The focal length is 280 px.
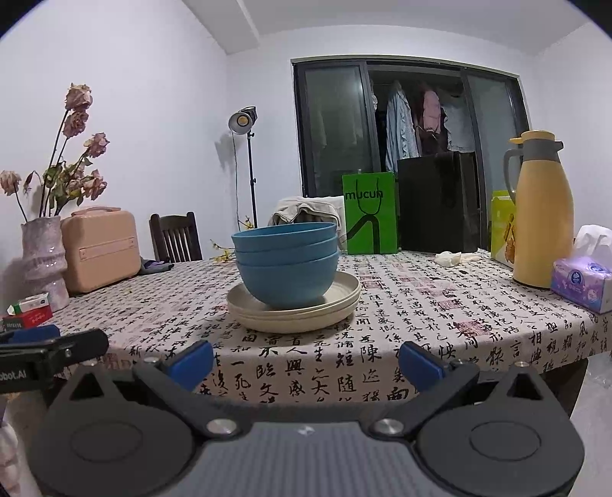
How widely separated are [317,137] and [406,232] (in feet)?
5.812

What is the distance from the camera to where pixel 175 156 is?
145.7 cm

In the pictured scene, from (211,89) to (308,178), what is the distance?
3.827 feet

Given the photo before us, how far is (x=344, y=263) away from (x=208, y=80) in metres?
2.013

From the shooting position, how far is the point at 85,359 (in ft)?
0.432

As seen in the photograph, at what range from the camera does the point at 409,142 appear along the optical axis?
8.857 ft

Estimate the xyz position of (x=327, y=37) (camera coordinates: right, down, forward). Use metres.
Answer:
(0.197, -2.302, 2.022)

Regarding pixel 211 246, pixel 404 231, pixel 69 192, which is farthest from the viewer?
pixel 211 246

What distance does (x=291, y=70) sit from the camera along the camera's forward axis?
2.131 meters

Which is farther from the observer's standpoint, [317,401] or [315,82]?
[315,82]

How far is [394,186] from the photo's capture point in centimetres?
91.8

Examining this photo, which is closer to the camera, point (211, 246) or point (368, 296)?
point (368, 296)

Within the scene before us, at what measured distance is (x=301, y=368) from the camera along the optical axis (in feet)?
1.024

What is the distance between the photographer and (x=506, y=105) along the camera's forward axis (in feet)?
6.760

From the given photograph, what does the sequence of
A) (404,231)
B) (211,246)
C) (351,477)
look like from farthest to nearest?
(211,246) → (404,231) → (351,477)

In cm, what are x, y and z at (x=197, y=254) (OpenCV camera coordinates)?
(-66.0, -13.5, 163.8)

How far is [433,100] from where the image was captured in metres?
2.509

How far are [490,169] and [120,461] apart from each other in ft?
10.458

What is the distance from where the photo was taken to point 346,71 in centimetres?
216.7

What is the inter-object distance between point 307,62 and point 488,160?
80.27 inches

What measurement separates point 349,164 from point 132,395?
2593mm

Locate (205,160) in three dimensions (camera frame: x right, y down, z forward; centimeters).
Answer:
(-73.6, -84.4, 187.0)

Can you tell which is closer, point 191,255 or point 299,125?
point 191,255
